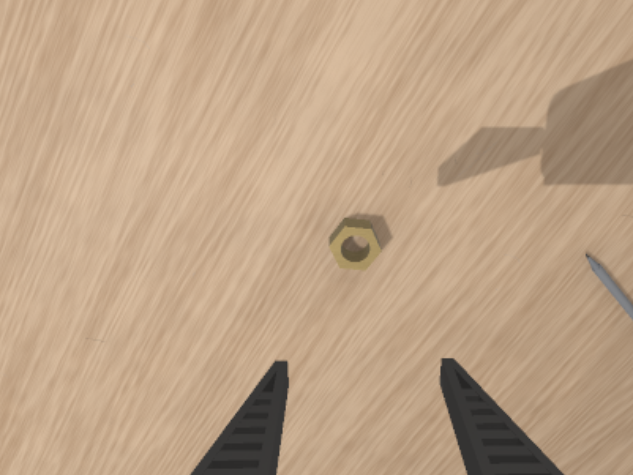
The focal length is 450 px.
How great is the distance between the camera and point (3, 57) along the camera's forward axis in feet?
0.955

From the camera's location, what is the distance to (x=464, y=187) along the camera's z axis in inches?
12.19

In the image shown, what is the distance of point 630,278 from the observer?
0.332 metres

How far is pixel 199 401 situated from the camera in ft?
1.305

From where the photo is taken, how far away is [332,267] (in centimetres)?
34.1

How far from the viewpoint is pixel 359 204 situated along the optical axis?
1.047 feet

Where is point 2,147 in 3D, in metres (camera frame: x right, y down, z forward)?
(-0.210, -0.062, 0.315)

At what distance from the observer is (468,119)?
0.291 m

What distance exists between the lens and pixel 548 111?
28.6cm

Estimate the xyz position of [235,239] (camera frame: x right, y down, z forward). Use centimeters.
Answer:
(-5.7, 0.0, 33.5)

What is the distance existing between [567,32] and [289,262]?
9.53 inches

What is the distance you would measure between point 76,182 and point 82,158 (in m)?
0.018
